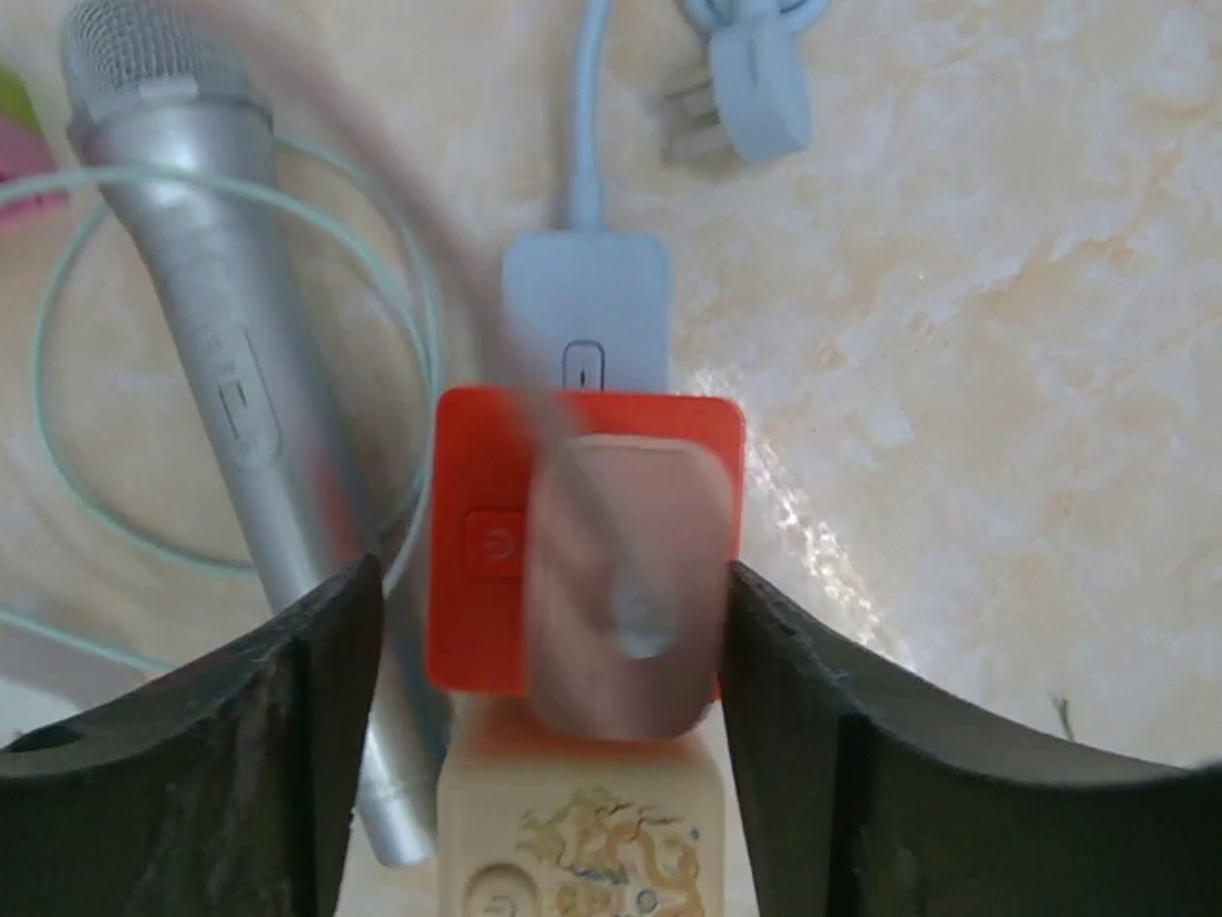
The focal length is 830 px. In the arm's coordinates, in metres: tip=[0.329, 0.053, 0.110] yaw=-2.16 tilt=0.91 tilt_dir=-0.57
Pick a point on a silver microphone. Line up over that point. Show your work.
Silver microphone: pixel (172, 113)
Spot straight below the gripper: (547, 578)
Error right in the picture ≈ -0.091 m
Error up in the picture ≈ 0.106 m
Picture right, in the arm's axes = (cos(yaw), sin(yaw)) = (cos(-2.16), sin(-2.16)) = (-0.556, -0.831)
Picture up, in the arm's axes = (-sin(yaw), cos(yaw)) = (0.831, -0.556)
Move = error right × picture right + error up × picture up = -0.091 × (-0.556, -0.831) + 0.106 × (0.831, -0.556) = (0.139, 0.017) m
New position = tip + move = (0.329, 0.053) + (0.139, 0.017) = (0.468, 0.070) m
Distance to move = √(0.139² + 0.017²) = 0.140 m
Lined up to begin with (within 0.02 m)? 0.140 ≥ 0.02, so no
